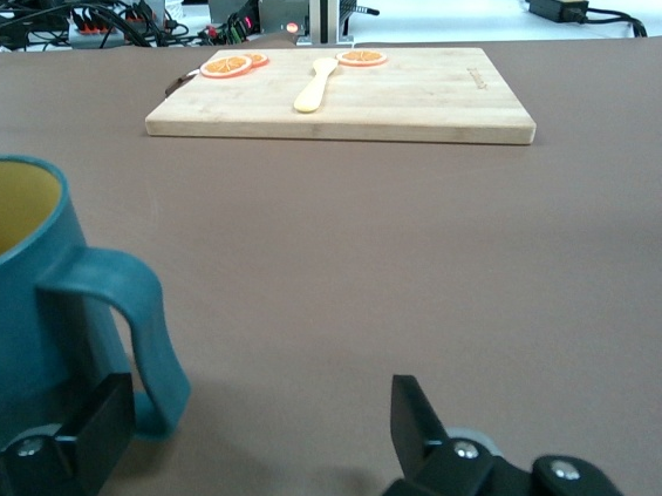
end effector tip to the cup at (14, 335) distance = 84 millimetres
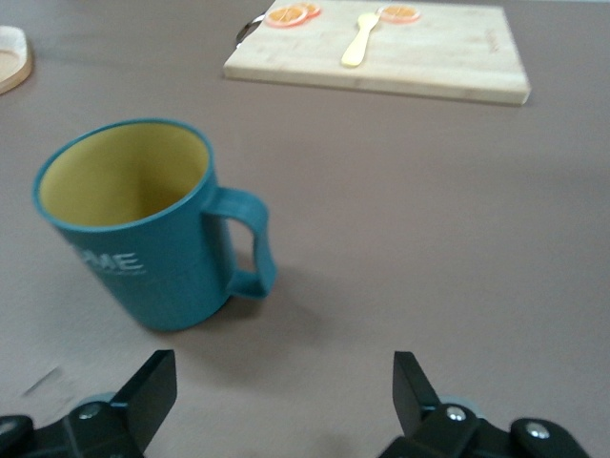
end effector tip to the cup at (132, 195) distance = 146 millimetres
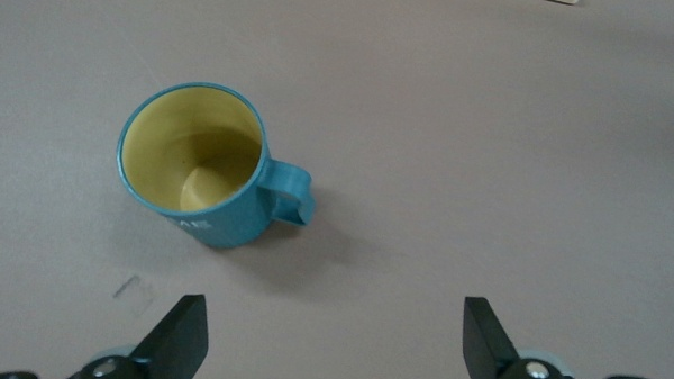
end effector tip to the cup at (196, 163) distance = 211 millimetres
